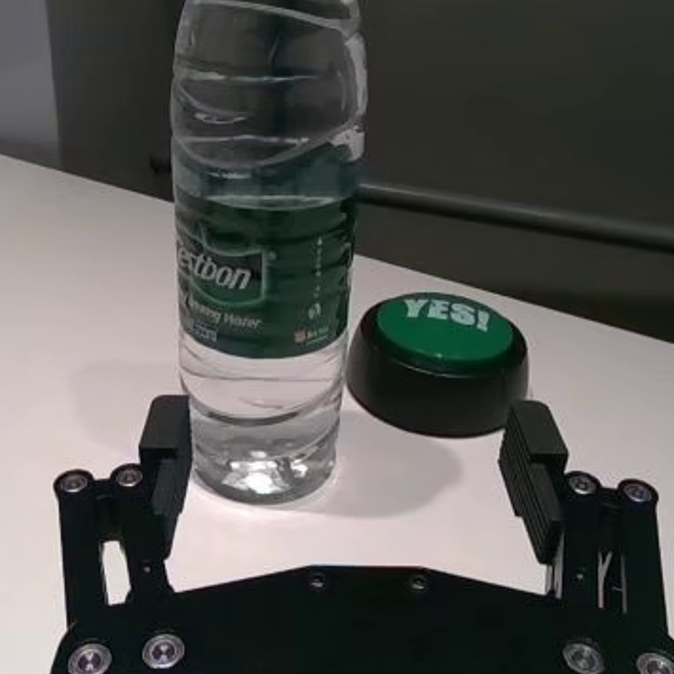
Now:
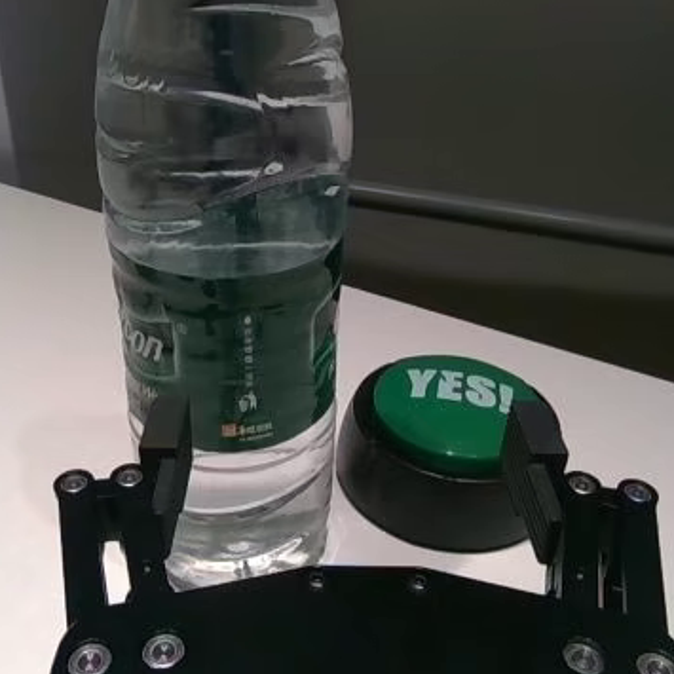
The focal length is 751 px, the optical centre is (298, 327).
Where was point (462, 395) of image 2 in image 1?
[447, 315]
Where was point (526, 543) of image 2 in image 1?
[499, 433]
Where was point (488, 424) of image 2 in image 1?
[470, 337]
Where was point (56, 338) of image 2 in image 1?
[109, 286]
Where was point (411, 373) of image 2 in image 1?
[407, 301]
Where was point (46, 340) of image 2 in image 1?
[102, 288]
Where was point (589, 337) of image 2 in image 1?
hidden
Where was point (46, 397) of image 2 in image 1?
[106, 328]
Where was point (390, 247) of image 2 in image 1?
[392, 242]
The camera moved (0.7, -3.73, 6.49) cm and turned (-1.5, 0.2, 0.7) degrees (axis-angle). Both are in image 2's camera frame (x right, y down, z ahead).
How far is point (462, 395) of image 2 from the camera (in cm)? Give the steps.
Match in image 1: (447, 315)
Lens distortion: small
With the camera's turn undone = (447, 315) rotated by (1.5, -0.2, -0.7) degrees = (444, 294)
Parallax in y = 294 - 395 = -101 px
Pixels from centre = 294 - 327 = -33 px
Depth = (focal length * move down - pixels from centre * move ahead) / parallax = (751 * (-3.73) - (-33) * 6.49) / (-101) = (-2801.23 - (-214.17)) / (-101) = -2587.06 / (-101) = 25.6 cm
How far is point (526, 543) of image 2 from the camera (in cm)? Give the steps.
Match in image 1: (499, 433)
Lens distortion: small
With the camera's turn undone = (499, 433) rotated by (1.5, -0.2, -0.7) degrees = (497, 410)
Parallax in y = 410 - 543 = -133 px
Pixels from centre = 410 - 327 = 83 px
Depth = (focal length * move down - pixels from centre * move ahead) / parallax = (751 * (-3.73) - 83 * 6.49) / (-133) = (-2801.23 - 538.67) / (-133) = -3339.9 / (-133) = 25.1 cm
